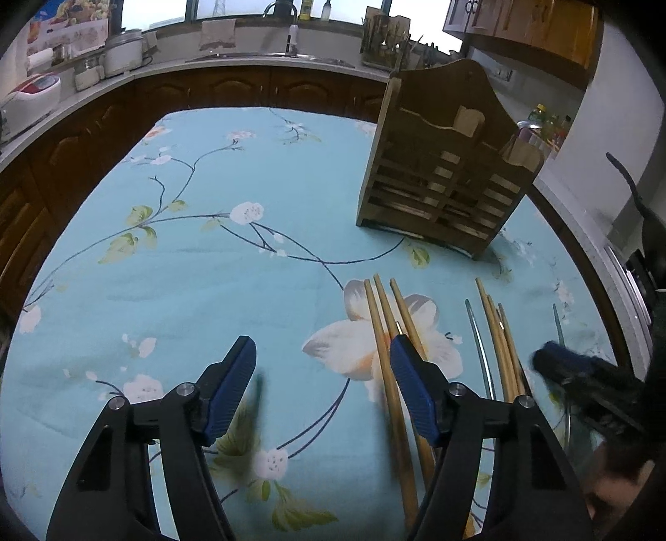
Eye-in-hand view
Tell me the distance from the viewpoint to the brown wooden utensil holder at 448,166. Use centimetres.
17.7
Work out whether the point at 317,112 or the pale counter at 249,62 is the more distant one.
point at 317,112
I'd like the distance from the camera to the floral blue tablecloth at 232,258. Use centimetres.
19.0
When you look at this picture and think about how far things are from the camera, which would you say is nearer, the point at 222,196 or the point at 424,340?
point at 424,340
Give me the depth of the thin metal utensil at 478,346. Use centimetres.
17.6
need distance the floral blue tablecloth at 232,258 to the point at 222,196
Use centimetres.
8.4
am i right that the point at 355,277 is further from camera than the point at 472,241
Reply YES or NO.
NO
